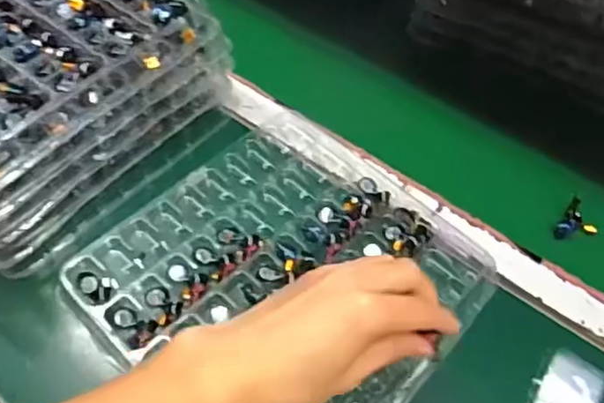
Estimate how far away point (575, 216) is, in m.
0.553
